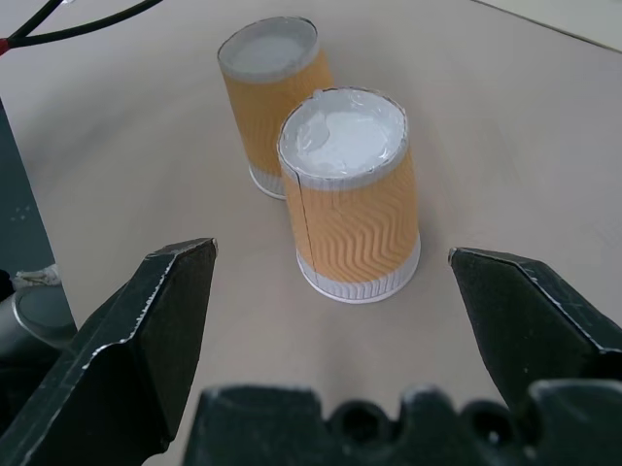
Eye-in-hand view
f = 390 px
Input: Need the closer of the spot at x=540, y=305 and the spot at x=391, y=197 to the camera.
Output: the spot at x=540, y=305
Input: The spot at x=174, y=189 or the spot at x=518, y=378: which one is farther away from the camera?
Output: the spot at x=174, y=189
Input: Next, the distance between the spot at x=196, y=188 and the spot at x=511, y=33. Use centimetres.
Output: 27.5 cm
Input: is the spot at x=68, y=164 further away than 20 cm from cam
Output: yes
